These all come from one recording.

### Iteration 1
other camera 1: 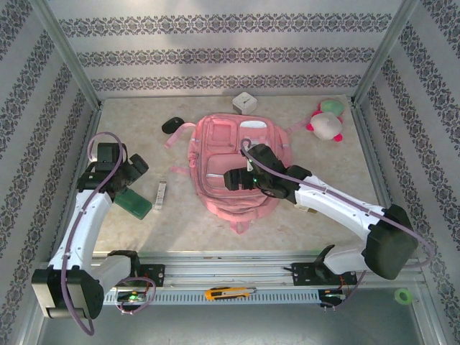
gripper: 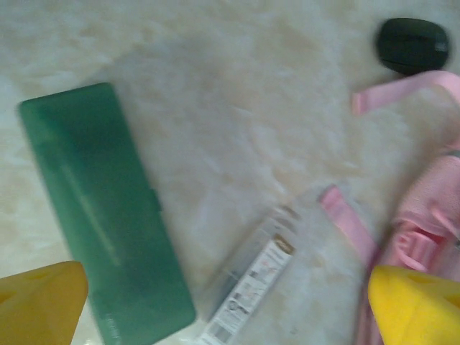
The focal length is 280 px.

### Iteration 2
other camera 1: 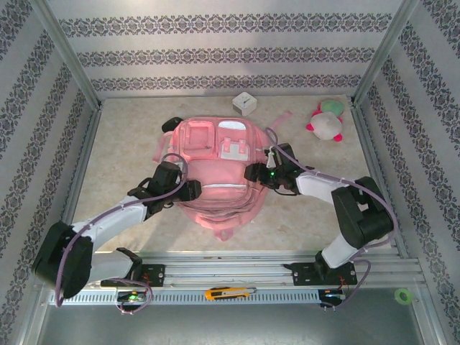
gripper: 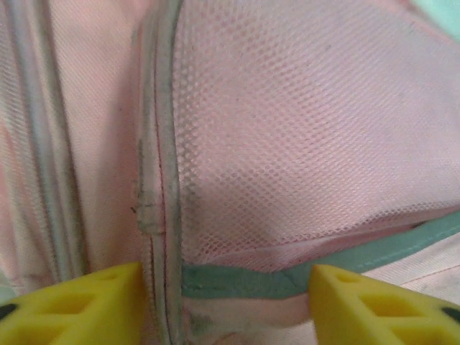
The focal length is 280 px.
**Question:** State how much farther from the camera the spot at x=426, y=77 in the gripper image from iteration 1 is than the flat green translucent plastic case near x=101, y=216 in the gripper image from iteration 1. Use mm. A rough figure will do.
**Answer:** Approximately 118 millimetres.

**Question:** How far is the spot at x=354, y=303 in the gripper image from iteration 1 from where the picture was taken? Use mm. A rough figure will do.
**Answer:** The camera is 283 millimetres from the spot at x=354, y=303 in the gripper image from iteration 1.

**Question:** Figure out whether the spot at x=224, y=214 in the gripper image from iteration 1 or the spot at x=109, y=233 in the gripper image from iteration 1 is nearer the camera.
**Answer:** The spot at x=109, y=233 in the gripper image from iteration 1 is nearer.

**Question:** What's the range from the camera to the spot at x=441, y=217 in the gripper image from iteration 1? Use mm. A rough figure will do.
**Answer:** Estimated at 264 millimetres.

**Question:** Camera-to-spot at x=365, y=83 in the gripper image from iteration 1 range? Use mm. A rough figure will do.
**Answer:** It's about 313 millimetres away.

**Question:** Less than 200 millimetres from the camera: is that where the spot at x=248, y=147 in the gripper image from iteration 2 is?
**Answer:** yes

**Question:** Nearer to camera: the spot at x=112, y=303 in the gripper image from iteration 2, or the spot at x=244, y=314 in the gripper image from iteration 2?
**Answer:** The spot at x=112, y=303 in the gripper image from iteration 2, it seems.

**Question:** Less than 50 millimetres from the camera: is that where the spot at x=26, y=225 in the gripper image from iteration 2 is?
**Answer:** no

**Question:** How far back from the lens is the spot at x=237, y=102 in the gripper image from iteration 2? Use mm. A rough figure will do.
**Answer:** Looks like 81 millimetres.

